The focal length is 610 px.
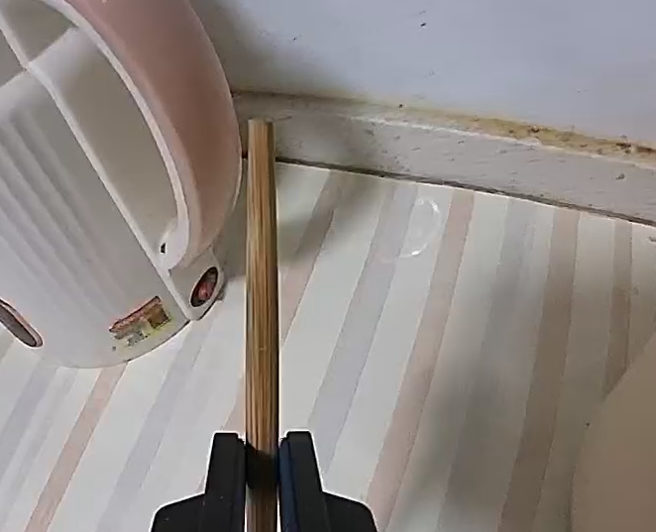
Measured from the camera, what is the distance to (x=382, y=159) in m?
0.38

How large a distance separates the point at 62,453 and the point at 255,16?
0.27 meters

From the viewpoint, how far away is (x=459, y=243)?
354 mm

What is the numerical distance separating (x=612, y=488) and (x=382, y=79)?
0.24m

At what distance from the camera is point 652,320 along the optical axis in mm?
308

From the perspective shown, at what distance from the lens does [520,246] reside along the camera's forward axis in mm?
348

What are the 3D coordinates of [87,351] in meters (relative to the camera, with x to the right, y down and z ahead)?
(-0.130, 0.046, 0.314)

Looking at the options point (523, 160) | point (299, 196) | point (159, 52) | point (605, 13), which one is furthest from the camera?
point (299, 196)

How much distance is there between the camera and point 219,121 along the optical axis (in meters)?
0.21

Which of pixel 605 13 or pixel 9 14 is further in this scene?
pixel 605 13

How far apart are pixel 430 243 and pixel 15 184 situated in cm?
23.0

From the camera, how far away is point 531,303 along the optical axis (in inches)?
12.82

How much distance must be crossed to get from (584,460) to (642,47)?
0.20m

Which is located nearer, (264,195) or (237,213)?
(264,195)

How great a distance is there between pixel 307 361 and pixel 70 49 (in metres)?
0.20

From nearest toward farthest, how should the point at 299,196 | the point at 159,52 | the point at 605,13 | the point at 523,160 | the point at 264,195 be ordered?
the point at 264,195
the point at 159,52
the point at 605,13
the point at 523,160
the point at 299,196

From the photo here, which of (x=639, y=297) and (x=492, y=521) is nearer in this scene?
(x=492, y=521)

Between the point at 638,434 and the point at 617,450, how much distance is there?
0.81 inches

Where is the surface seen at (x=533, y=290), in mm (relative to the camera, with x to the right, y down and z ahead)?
(116, 13, 330)

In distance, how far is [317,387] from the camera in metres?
0.31

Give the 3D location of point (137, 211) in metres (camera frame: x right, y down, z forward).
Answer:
(-0.083, -0.024, 0.259)

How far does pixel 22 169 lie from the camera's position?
21.6 centimetres

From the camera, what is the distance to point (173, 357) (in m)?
0.33
